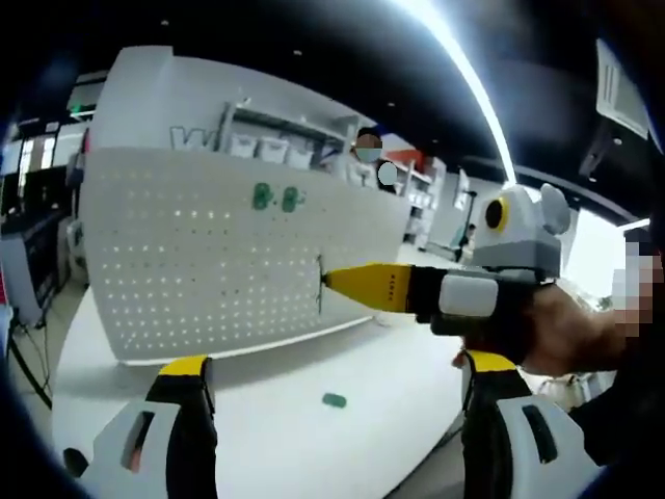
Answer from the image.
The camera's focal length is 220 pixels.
Give the depth of the glossy white table at <311, 363> relative to the camera.
431 millimetres.
Tell me how far into the scene the spot at <216, 350> sits, measured from the camera.
360 millimetres.
Distance of the white perforated pegboard at <208, 250> from the lens?
298 millimetres.
How far does the spot at <343, 374> sit from the white perforated pegboard at <208, 250>?
353 millimetres.
Taking depth into account, what's the distance between the glossy white table at <311, 363> and the spot at <193, 134>?
2741 millimetres.
How far into the scene is the spot at <164, 162>, counting from the camera?
211 millimetres.
Depth comparison between the spot at <442, 261> and the spot at <444, 233>: which is farther?
The spot at <444, 233>.
distance from camera to the spot at <392, 281>?
113 millimetres.
